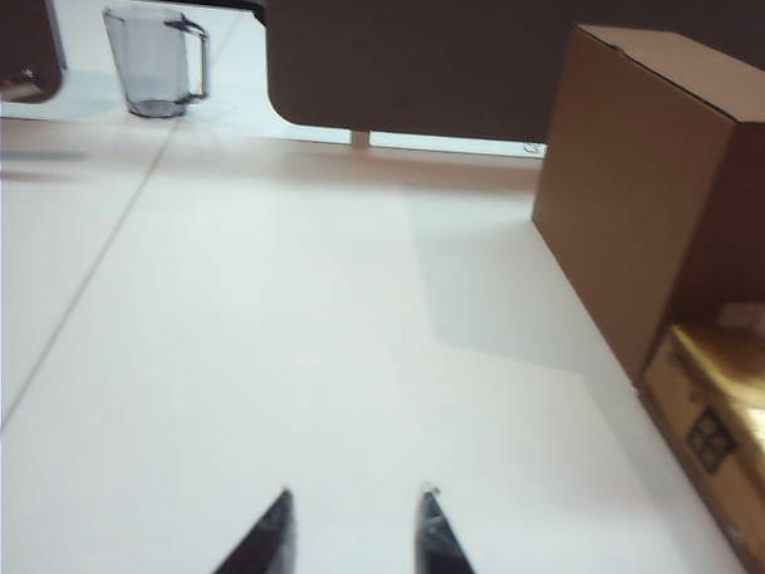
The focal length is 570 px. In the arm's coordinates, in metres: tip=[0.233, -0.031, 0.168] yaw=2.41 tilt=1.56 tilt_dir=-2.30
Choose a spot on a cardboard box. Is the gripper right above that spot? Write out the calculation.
Cardboard box: at (668, 211)
Spot straight below the gripper: below the image
Gap right in the image ≈ 0.156 m
Gap up in the image ≈ 0.245 m
Image right, in the arm's axes = (cos(yaw), sin(yaw)) = (cos(2.41), sin(2.41)) = (-0.744, 0.668)
Image up, in the arm's axes = (-sin(yaw), cos(yaw)) = (-0.668, -0.744)
Move = gap right × image right + gap up × image up = 0.156 × (-0.744, 0.668) + 0.245 × (-0.668, -0.744) = (-0.280, -0.078) m
New position = tip + move = (0.233, -0.031) + (-0.280, -0.078) = (-0.047, -0.109) m
Length of the move = √((-0.280)² + (-0.078)²) = 0.291 m
Lined up (within 0.02 m)? 0.291 ≥ 0.02, so no
